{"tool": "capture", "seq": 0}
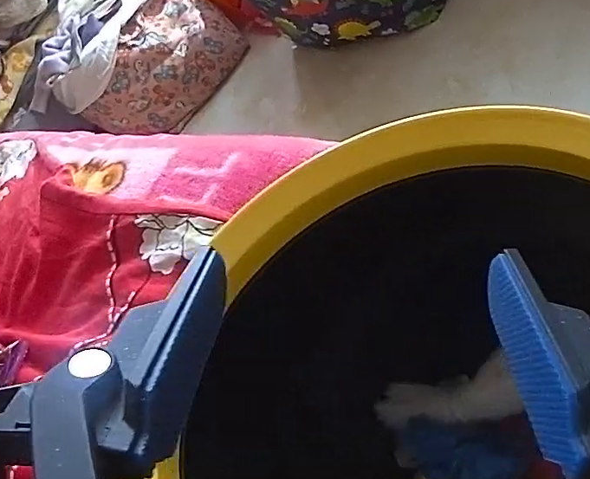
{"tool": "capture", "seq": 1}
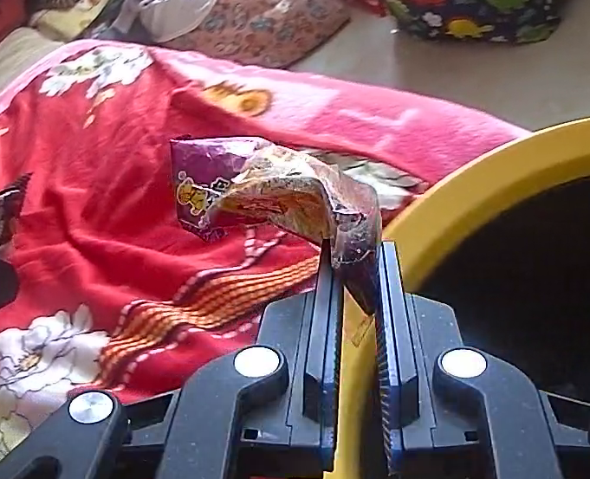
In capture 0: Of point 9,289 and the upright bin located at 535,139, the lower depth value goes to the upright bin located at 535,139.
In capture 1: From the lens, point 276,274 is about 28.6 centimeters away.
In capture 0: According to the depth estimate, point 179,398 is 9.3 centimeters from the camera.
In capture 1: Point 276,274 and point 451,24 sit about 104.6 centimeters from each other.
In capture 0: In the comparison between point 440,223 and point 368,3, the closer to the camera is point 440,223.
